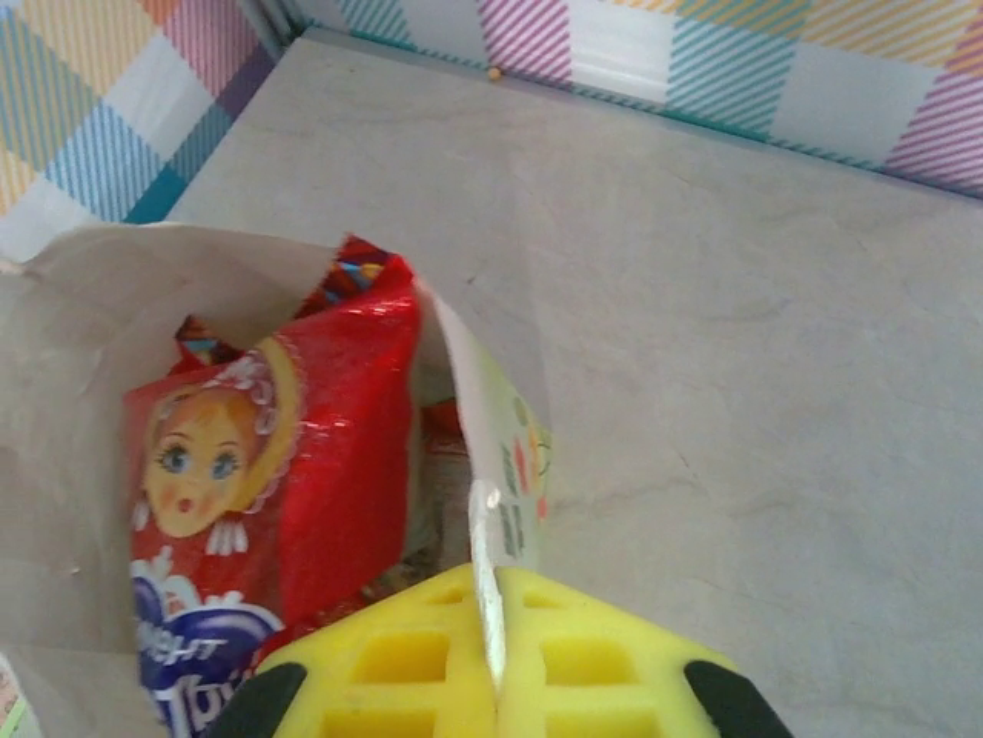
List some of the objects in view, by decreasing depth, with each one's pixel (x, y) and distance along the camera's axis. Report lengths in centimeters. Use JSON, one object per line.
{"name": "checkered fabric", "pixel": [109, 109], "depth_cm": 55.1}
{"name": "checkered fabric", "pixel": [891, 86], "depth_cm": 40.4}
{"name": "red candy bag", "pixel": [272, 483], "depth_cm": 17.4}

